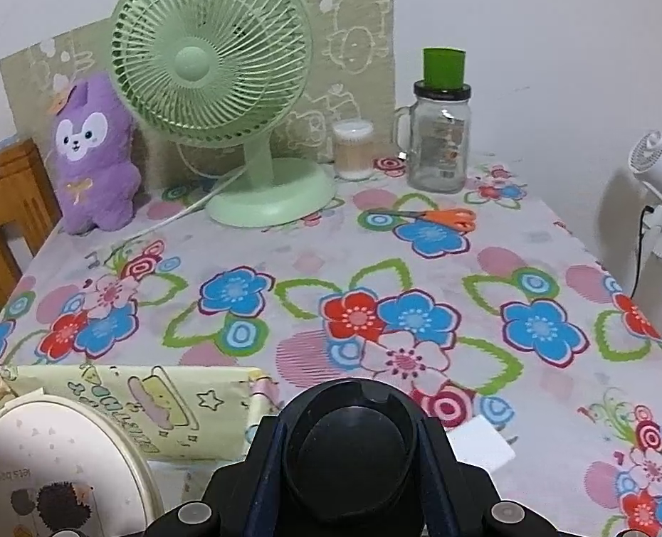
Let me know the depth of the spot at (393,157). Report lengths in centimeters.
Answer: 66.3
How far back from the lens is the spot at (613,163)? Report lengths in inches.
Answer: 27.9
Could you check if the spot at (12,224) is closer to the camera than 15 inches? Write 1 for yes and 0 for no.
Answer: 0
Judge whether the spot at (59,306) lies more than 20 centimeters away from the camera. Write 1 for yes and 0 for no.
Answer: 1
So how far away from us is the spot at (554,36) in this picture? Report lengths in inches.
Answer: 22.4
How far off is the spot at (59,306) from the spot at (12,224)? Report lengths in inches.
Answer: 13.7
